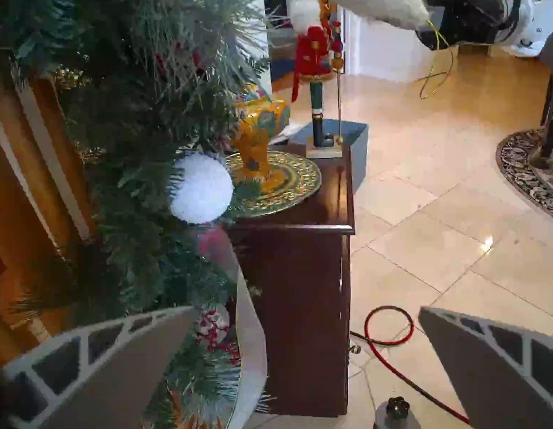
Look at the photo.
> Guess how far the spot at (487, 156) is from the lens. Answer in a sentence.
The distance from the camera to the spot at (487, 156) is 215 centimetres.
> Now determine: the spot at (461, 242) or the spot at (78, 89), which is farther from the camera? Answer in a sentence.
Seen from the camera, of the spot at (461, 242) and the spot at (78, 89) the further one is the spot at (461, 242).
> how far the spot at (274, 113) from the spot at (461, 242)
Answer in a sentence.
From the spot at (274, 113) to the spot at (461, 242) it is 130 centimetres.
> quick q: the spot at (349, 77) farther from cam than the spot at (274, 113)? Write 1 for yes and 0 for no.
1
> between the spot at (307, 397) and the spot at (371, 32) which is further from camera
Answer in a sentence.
Depth comparison of the spot at (307, 397) and the spot at (371, 32): the farther is the spot at (371, 32).
